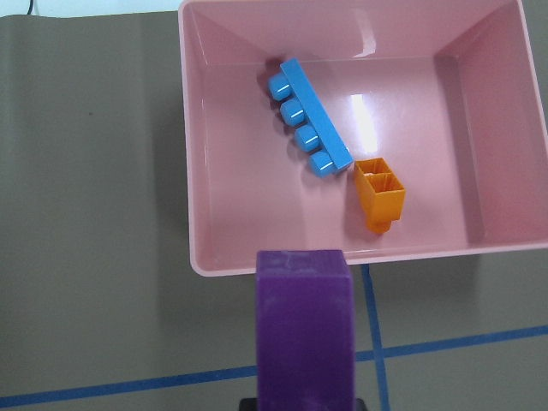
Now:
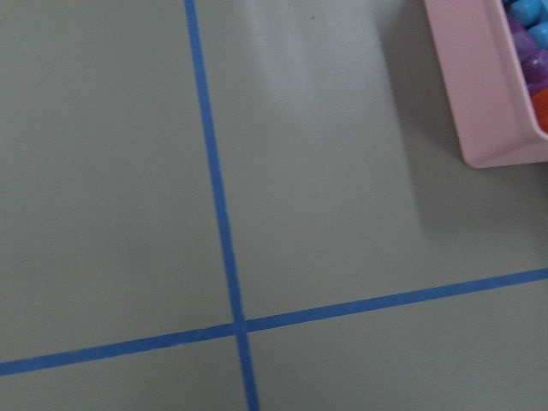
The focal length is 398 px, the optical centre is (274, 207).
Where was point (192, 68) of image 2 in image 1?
out of view
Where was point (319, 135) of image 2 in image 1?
[74, 231]
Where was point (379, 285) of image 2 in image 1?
[109, 373]
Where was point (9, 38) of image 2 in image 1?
out of view
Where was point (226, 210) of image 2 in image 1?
out of view
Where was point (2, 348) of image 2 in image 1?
out of view
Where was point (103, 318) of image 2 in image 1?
out of view
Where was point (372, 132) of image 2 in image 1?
[124, 229]
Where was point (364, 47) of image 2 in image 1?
[130, 146]
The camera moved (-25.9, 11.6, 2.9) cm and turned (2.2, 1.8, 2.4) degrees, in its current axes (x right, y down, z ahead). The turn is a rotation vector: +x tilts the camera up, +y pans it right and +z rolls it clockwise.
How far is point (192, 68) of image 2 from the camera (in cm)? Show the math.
In image 1: out of view, so can't triangulate
Depth ≈ 37.2 cm
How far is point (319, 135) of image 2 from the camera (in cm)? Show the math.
In image 1: (74, 231)
Lens distortion: small
Corrected for the turn = (74, 231) rotated by (-2.2, -1.8, -2.4) degrees = (59, 256)
Shift in x = 59 - 319 = -260 px
Pixels from centre = 59 - 274 = -215 px
Depth = (focal length · move right - pixels from centre · move ahead) / shift = (398 · (-25.9) - (-215) · 2.9) / (-260) = (-10308.2 - (-623.5)) / (-260) = -9684.7 / (-260) = 37.2 cm
